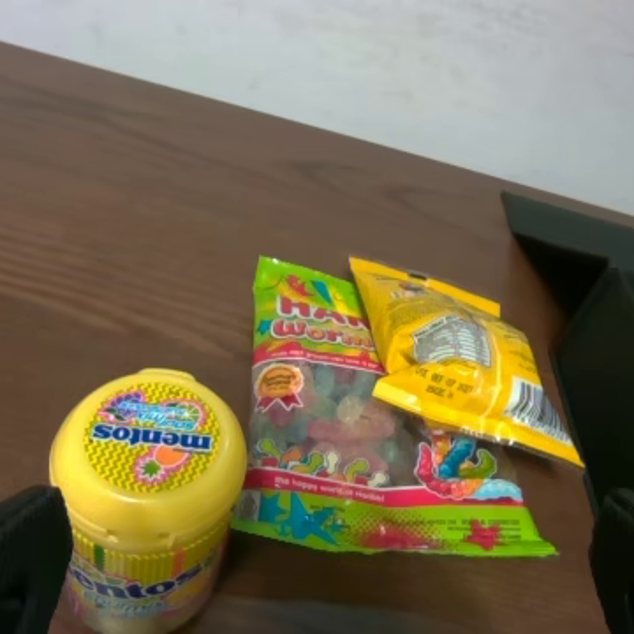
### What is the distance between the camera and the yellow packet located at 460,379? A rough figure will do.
27 cm

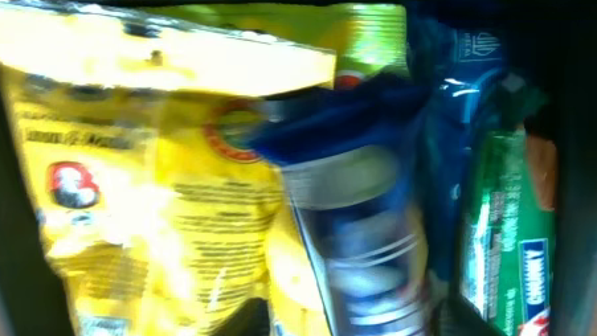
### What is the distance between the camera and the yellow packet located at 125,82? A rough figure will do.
15 cm

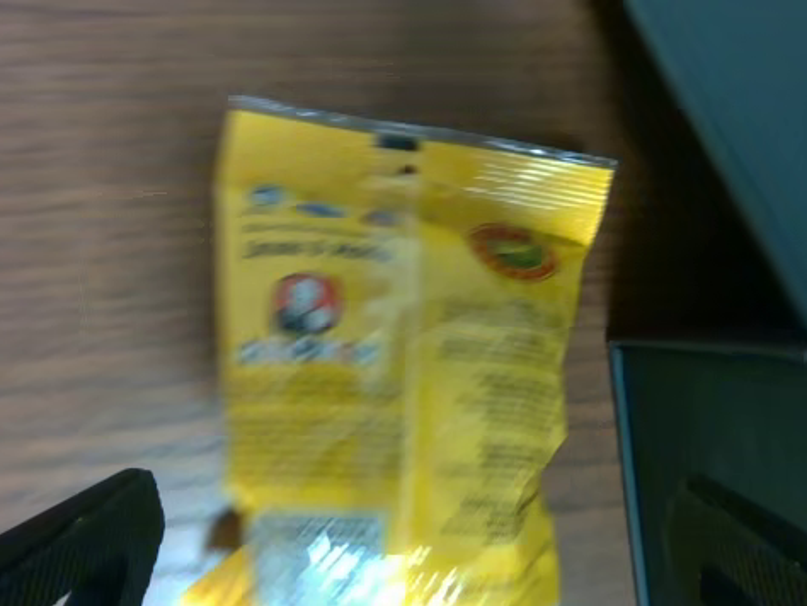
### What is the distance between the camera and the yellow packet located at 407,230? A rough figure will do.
15 cm

